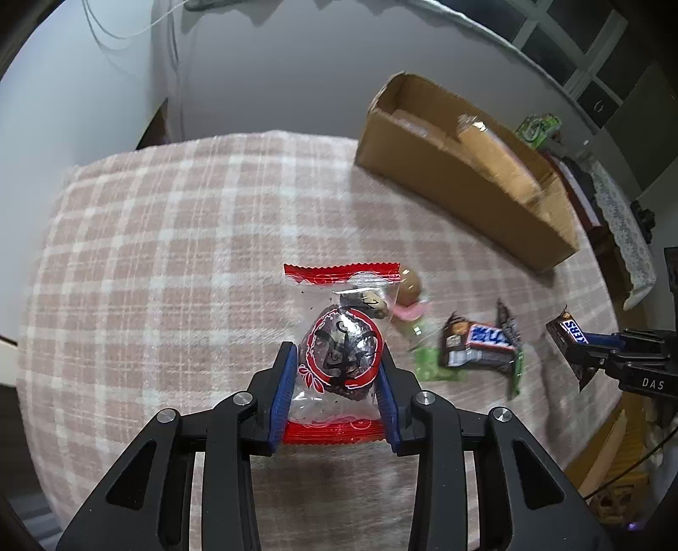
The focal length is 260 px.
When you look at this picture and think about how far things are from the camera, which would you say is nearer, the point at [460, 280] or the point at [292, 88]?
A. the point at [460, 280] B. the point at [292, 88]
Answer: A. the point at [460, 280]
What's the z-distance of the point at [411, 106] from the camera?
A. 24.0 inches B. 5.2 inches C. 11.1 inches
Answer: C. 11.1 inches
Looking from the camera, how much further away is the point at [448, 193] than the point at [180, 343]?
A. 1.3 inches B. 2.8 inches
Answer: B. 2.8 inches
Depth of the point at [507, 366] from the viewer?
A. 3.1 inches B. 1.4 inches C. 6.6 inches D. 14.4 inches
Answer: C. 6.6 inches
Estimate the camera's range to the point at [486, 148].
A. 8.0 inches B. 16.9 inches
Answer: A. 8.0 inches
